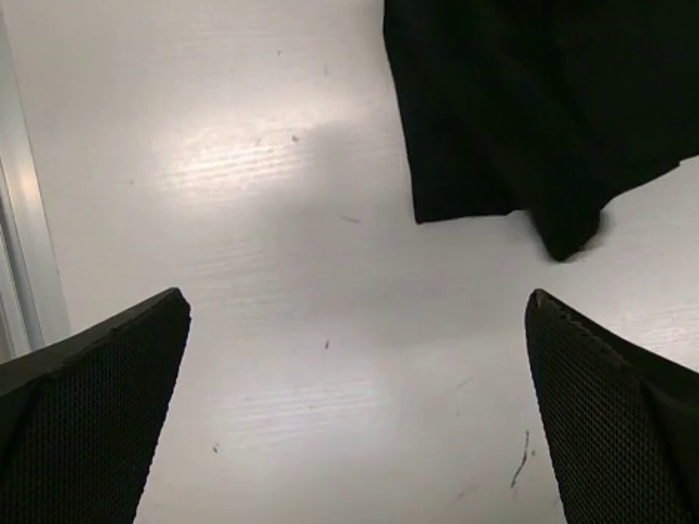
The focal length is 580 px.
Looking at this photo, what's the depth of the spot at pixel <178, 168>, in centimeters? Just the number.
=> 34.3
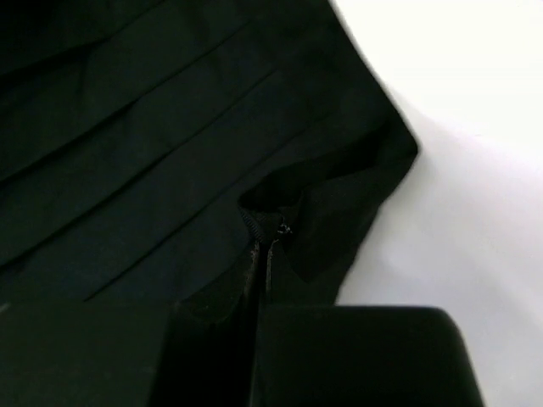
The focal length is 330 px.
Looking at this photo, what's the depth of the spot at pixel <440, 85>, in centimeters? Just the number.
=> 20.6
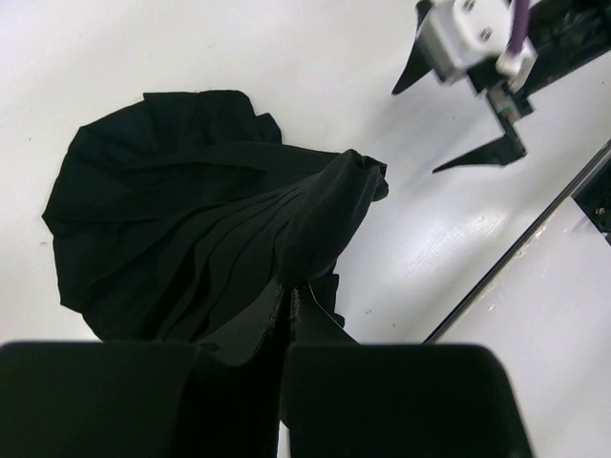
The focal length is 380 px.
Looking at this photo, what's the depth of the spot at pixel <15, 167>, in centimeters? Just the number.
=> 43.8
